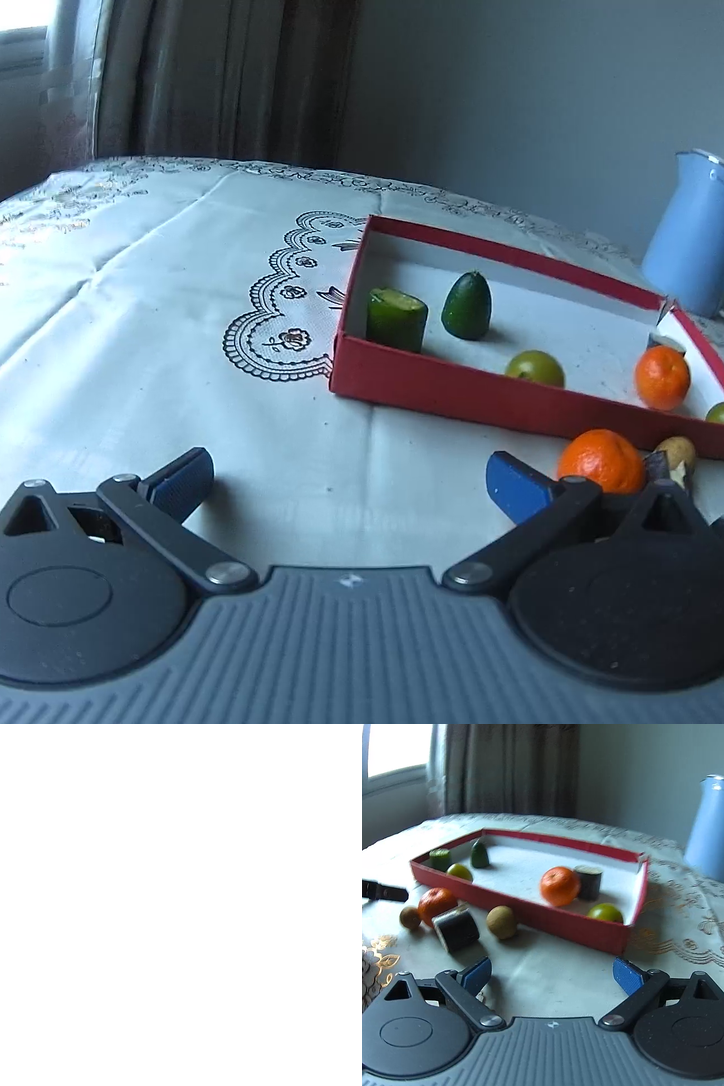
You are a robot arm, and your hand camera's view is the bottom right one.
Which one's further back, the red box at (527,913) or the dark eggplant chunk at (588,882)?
The dark eggplant chunk.
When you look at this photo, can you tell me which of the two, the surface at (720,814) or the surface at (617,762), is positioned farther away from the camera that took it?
The surface at (617,762).
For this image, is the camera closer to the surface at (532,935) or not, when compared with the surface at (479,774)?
Yes.
